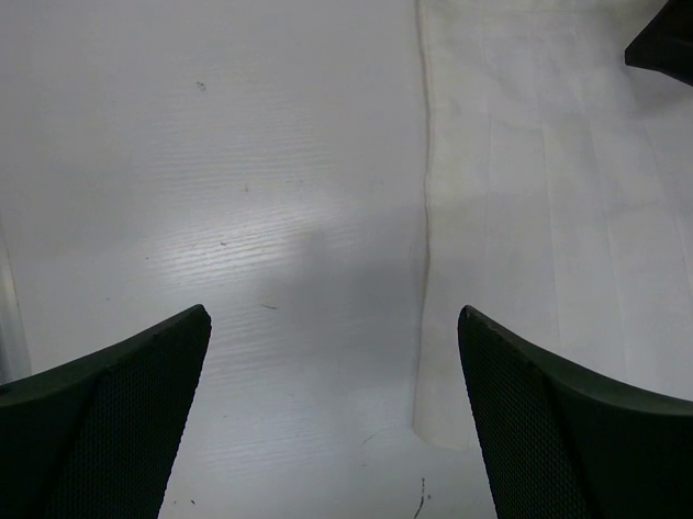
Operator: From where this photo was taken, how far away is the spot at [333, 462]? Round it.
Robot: About 33 cm
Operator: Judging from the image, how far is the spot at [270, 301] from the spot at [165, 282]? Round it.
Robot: About 8 cm
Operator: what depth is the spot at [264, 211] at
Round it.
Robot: About 32 cm
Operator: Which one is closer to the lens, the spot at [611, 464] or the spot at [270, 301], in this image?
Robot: The spot at [611, 464]
